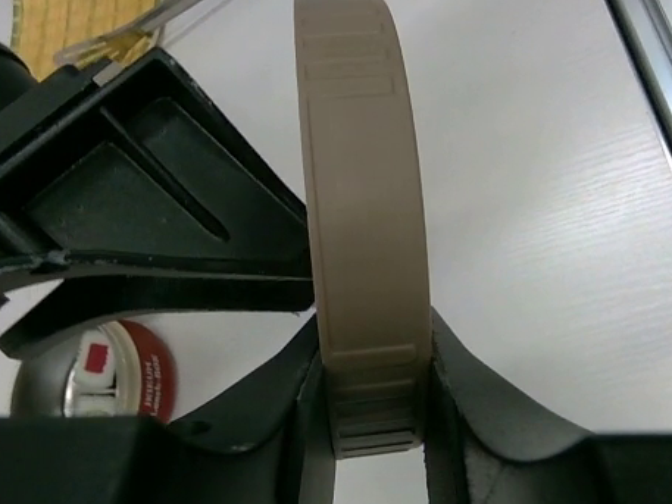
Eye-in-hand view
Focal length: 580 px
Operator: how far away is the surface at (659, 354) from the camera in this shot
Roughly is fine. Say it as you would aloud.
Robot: Two hundred ninety millimetres
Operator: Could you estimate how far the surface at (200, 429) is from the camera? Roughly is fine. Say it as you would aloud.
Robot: Seventy-three millimetres
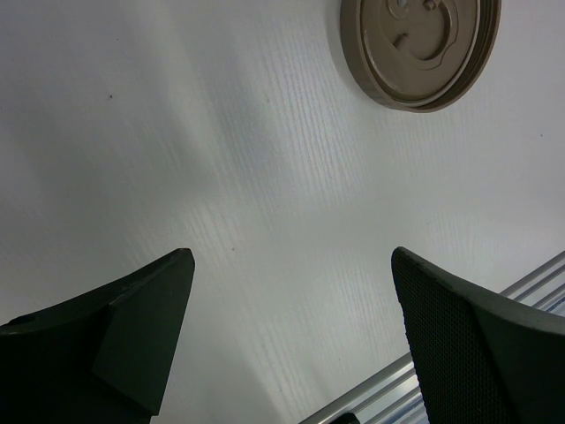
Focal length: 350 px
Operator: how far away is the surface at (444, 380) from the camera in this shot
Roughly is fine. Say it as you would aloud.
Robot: Ninety-seven millimetres
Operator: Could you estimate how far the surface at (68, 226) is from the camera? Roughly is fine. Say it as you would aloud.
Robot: One hundred eighty-four millimetres
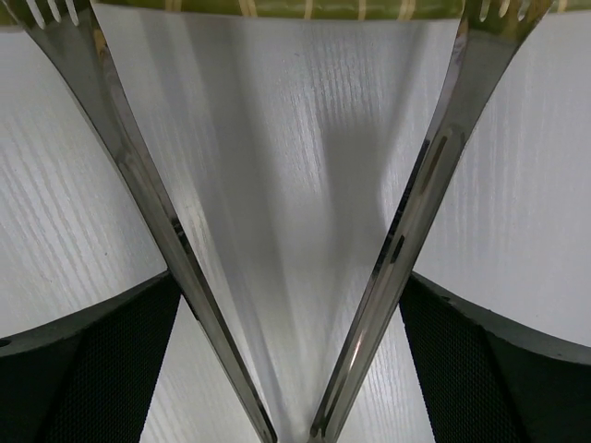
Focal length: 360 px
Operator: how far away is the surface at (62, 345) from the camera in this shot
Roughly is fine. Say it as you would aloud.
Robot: Seventy-five millimetres
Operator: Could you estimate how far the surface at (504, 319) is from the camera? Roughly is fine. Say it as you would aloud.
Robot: Ninety-four millimetres
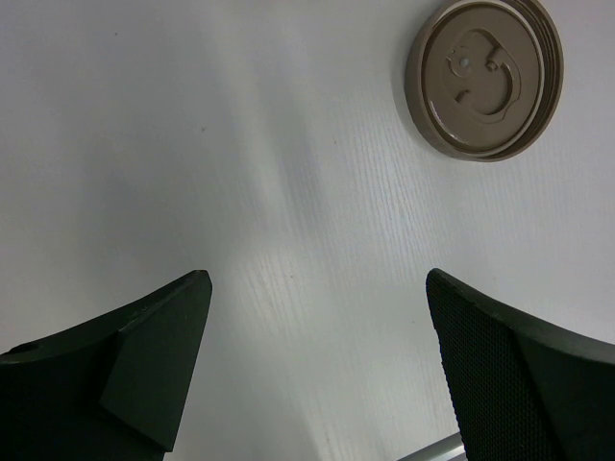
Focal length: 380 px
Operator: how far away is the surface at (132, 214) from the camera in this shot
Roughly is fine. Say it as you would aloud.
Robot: Two hundred twenty-eight millimetres
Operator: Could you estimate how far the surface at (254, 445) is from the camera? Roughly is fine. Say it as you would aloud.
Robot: Two hundred seventy-five millimetres
